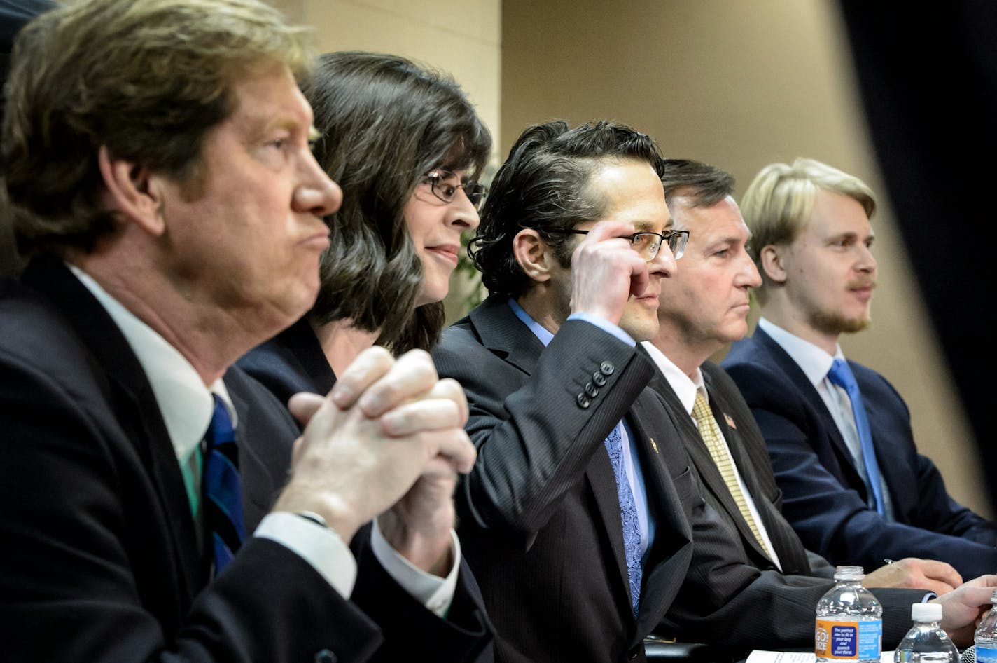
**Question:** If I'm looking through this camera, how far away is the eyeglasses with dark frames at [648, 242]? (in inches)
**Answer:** ~79.6 inches

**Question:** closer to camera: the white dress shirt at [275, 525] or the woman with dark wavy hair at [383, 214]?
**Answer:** the white dress shirt

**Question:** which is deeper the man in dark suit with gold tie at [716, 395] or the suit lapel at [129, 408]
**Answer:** the man in dark suit with gold tie

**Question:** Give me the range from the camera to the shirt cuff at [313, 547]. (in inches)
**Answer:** ~43.4 inches

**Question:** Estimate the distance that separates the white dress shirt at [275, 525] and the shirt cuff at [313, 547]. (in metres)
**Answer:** ~0.030 metres

